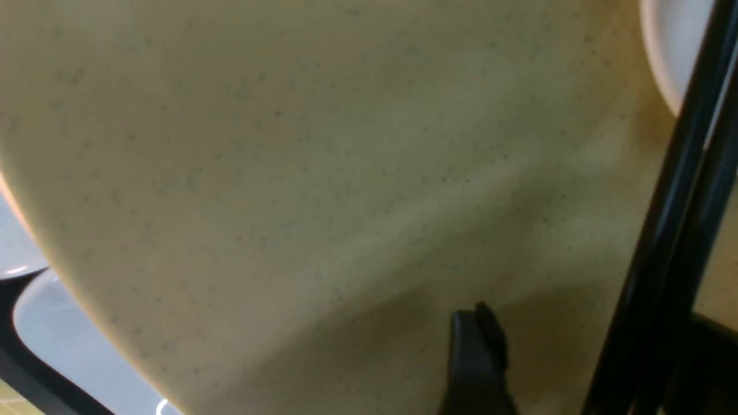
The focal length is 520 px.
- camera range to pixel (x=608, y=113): 13cm
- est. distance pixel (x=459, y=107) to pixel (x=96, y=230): 8cm
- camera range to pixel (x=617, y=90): 12cm
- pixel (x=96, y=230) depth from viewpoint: 10cm
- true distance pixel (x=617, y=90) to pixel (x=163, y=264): 11cm
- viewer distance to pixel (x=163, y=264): 11cm
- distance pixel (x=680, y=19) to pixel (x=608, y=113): 3cm
